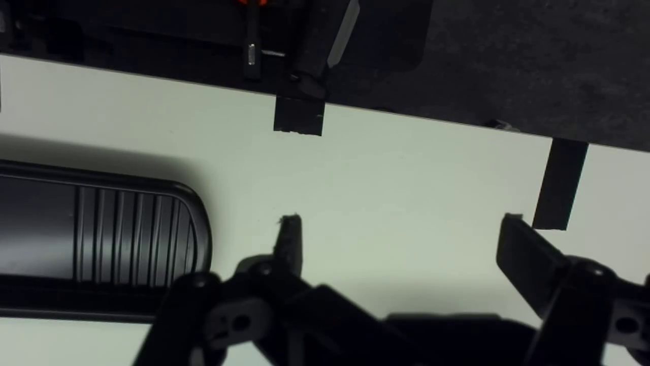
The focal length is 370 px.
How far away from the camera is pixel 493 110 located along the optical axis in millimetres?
1152

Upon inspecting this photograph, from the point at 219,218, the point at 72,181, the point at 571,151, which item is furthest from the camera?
the point at 571,151

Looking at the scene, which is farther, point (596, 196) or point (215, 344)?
point (596, 196)

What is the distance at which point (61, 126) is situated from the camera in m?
0.342

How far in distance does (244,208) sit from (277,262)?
0.918 feet

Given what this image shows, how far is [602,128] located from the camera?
1231 millimetres

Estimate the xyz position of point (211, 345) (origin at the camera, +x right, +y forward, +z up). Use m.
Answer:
(-0.032, 0.104, -0.045)

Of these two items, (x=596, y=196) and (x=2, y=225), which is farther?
(x=596, y=196)

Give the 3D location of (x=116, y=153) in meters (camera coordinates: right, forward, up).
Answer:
(-0.202, 0.356, 0.030)

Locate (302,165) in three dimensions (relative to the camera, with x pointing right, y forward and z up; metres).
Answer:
(-0.026, 0.390, 0.020)

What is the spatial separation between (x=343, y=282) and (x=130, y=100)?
0.294 m

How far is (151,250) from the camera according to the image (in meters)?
0.378

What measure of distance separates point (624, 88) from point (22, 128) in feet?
5.009

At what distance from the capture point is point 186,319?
0.093 metres

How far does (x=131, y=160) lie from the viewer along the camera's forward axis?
0.360 m

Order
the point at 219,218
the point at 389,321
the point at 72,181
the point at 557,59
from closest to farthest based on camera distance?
1. the point at 389,321
2. the point at 72,181
3. the point at 219,218
4. the point at 557,59

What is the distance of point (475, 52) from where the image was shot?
1.091 meters

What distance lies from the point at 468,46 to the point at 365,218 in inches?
34.48

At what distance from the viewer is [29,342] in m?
0.392

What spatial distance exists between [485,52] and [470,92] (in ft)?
0.395

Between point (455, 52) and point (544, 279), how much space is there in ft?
3.546

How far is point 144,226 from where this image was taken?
36.9 centimetres
